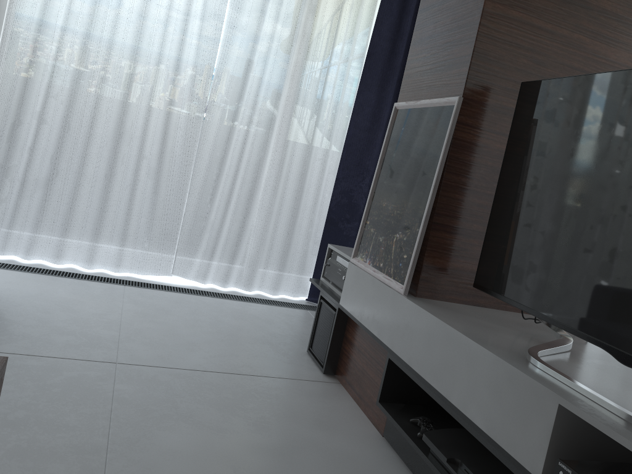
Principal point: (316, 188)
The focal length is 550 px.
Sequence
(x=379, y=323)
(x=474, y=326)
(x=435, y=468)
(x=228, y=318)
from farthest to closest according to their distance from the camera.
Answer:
1. (x=228, y=318)
2. (x=379, y=323)
3. (x=474, y=326)
4. (x=435, y=468)

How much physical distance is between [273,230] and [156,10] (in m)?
1.48

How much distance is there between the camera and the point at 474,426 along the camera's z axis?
1386mm

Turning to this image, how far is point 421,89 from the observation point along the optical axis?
2.15 metres

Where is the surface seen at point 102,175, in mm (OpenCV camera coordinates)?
(-1216, -73, 3110)

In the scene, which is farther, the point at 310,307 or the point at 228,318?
the point at 310,307

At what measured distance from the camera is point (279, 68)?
3.35m

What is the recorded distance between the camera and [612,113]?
4.70ft

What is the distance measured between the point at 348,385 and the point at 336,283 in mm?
497

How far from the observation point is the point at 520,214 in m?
1.69

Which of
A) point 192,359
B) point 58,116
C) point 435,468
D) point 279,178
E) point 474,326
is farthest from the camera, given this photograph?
point 279,178

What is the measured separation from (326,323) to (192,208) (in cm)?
126

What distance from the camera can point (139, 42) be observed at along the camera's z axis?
306cm

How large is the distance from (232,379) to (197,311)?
0.79 meters

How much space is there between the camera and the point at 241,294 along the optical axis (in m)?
3.37

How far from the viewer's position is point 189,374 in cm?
205

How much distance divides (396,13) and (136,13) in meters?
1.62

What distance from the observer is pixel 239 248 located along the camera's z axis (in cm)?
337

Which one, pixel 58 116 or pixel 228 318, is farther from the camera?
pixel 58 116

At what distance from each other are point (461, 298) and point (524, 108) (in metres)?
0.69

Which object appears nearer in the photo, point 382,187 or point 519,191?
point 519,191

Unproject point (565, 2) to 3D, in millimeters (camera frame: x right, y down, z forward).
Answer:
(887, -663, 1942)

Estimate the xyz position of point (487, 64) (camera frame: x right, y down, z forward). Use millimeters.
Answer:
(588, -425, 1872)
